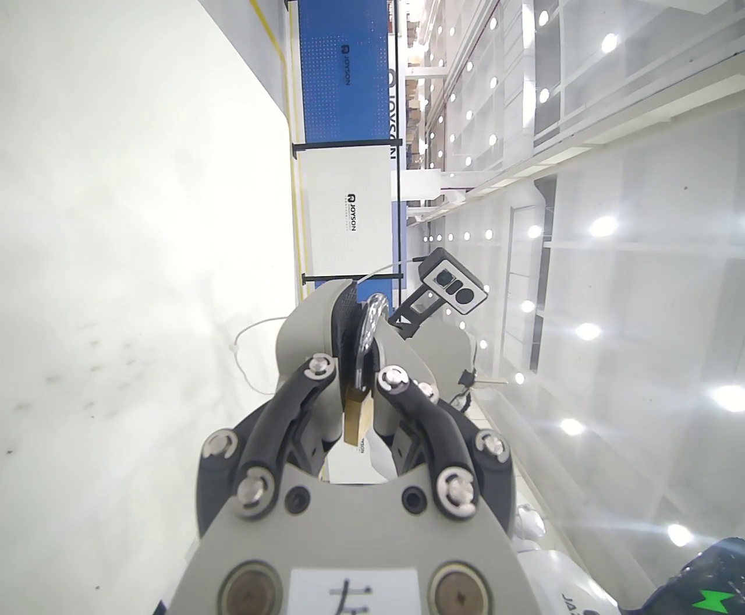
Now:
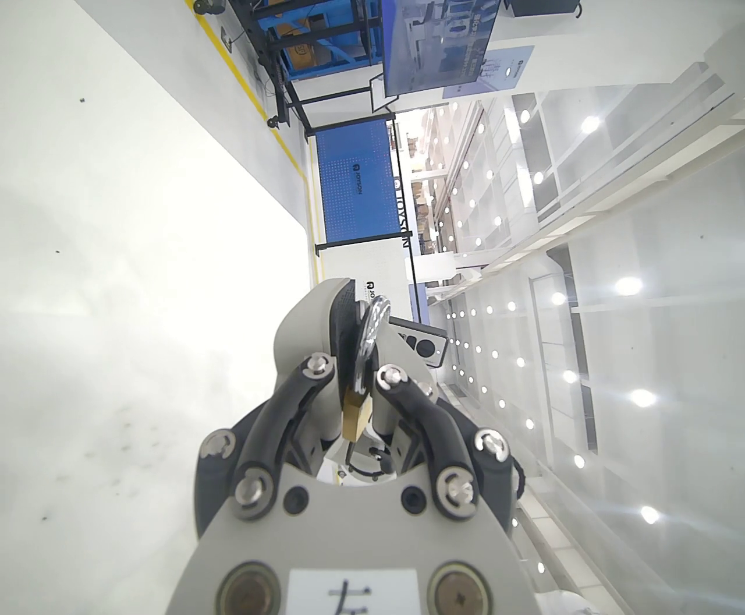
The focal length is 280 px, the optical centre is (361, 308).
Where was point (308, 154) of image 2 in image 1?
[287, 24]
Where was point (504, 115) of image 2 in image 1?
[521, 11]
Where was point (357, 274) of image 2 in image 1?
[337, 183]
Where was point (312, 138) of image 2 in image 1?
[293, 4]
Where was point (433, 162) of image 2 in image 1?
[433, 57]
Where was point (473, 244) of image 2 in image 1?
[462, 164]
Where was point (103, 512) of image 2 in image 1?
[85, 437]
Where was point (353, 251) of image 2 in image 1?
[335, 157]
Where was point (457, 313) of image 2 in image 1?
[434, 237]
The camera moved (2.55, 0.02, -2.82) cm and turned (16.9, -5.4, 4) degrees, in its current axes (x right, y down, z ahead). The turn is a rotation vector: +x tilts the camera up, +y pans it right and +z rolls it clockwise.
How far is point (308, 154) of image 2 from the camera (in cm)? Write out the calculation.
Match in image 1: (287, 24)
Lens distortion: too large to triangulate
Depth by eye: about 345.8 cm
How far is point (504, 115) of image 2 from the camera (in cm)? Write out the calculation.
Match in image 1: (521, 11)
Lens distortion: too large to triangulate
Depth by eye: about 486.5 cm
